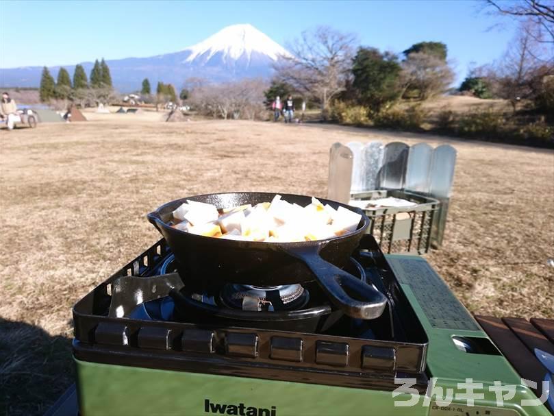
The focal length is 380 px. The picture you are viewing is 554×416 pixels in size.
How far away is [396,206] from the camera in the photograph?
3.69 metres

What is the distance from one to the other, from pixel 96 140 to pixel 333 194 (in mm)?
12493

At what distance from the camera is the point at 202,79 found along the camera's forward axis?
46.3m

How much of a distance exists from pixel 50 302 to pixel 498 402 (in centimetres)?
305

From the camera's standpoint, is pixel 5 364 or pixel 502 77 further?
pixel 502 77

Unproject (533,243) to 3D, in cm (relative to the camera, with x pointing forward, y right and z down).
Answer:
(458, 306, 43)

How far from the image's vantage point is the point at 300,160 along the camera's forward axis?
34.8 ft

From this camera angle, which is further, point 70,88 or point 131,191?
point 70,88

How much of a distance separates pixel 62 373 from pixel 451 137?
19.0 m

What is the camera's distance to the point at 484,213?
587 cm

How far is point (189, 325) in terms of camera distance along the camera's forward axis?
41.0 inches

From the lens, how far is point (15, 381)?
86.4 inches

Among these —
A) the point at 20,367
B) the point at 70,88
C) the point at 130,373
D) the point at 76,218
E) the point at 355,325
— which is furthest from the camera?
the point at 70,88

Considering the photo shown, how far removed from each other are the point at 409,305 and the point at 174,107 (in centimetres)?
4595

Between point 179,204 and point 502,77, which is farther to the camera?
point 502,77

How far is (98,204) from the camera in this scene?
5798 millimetres

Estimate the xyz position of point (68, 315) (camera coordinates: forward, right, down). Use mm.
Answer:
(2790, -1517, 784)

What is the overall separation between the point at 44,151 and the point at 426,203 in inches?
435

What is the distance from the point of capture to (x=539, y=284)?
352 centimetres

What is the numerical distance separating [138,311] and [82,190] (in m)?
6.25

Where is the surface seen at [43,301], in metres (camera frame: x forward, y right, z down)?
(2.98, -1.82, 0.72)

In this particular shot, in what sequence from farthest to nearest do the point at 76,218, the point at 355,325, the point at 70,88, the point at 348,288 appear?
the point at 70,88
the point at 76,218
the point at 355,325
the point at 348,288

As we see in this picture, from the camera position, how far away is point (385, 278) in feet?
4.90
